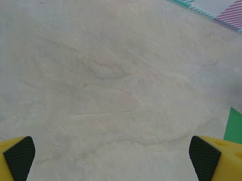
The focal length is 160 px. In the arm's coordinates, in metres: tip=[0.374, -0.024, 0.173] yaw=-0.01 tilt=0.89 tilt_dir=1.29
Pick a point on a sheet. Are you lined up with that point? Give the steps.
Sheet: at (234, 126)
Spot straight below the gripper: (78, 148)
Offset right in the image: about 0.315 m
Offset up in the image: about 0.039 m
Image right, in the arm's axes = (cos(yaw), sin(yaw)) = (cos(-0.01), sin(-0.01)) = (1.000, -0.010)
Image up, in the arm's axes = (-sin(yaw), cos(yaw)) = (0.010, 1.000)
Move = offset right * image right + offset up * image up = 0.315 * (1.000, -0.010) + 0.039 * (0.010, 1.000) = (0.315, 0.036) m
New position = tip + move = (0.374, -0.024) + (0.315, 0.036) = (0.689, 0.012) m
Distance to move = sqrt(0.315^2 + 0.036^2) = 0.317 m
Lined up (within 0.02 m)? 0.317 >= 0.02, so no
